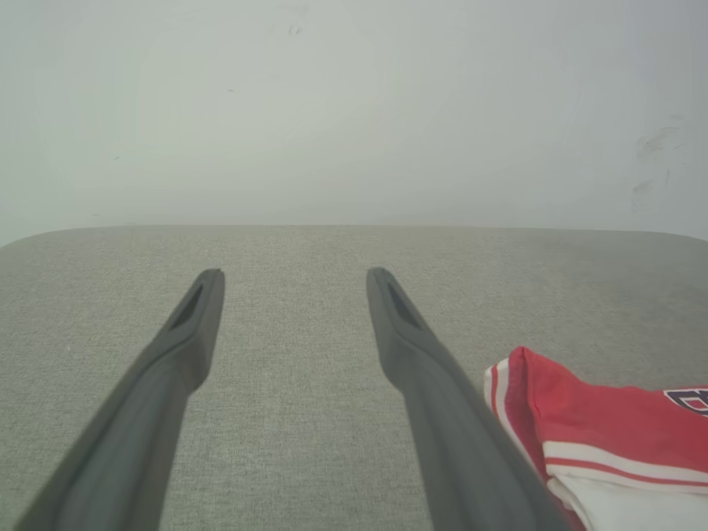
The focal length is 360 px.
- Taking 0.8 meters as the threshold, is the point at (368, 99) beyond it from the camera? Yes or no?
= No.
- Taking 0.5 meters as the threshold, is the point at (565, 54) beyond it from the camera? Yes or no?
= Yes.
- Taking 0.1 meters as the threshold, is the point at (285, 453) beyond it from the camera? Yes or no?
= Yes.
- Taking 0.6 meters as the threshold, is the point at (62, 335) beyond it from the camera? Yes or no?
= No.
